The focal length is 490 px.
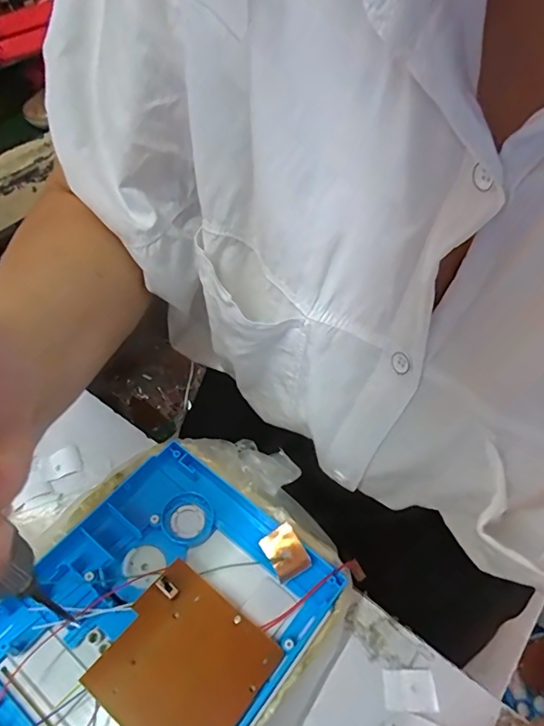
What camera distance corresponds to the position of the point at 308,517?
0.288 metres

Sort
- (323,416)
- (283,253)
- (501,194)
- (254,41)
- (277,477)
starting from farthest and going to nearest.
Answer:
(277,477)
(323,416)
(283,253)
(254,41)
(501,194)

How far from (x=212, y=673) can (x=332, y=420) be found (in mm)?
141

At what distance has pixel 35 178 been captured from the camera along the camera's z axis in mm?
538

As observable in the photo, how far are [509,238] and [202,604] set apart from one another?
8.78 inches

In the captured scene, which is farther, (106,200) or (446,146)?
(106,200)

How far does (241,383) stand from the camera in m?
0.343

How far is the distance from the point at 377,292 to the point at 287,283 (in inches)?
1.77

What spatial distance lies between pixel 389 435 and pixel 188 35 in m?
0.210

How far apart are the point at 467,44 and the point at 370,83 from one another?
0.157 feet

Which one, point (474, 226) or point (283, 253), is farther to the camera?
point (283, 253)

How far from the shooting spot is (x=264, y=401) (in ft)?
1.097

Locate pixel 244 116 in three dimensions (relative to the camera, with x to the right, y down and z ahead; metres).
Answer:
(-0.014, -0.117, 0.244)

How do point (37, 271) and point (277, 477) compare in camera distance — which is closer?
point (37, 271)

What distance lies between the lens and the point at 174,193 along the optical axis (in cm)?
30.5

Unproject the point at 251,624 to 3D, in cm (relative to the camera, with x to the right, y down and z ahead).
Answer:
(-1.1, 13.7, 24.4)

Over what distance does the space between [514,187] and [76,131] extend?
0.222m

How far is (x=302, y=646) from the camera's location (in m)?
0.236

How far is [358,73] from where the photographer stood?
0.676ft

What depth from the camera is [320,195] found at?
0.748 ft

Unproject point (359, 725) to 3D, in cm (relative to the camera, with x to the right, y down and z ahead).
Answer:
(4.8, 19.7, 25.0)

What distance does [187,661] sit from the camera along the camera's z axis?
22.7 centimetres

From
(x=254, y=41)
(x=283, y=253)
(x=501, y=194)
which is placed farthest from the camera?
(x=283, y=253)
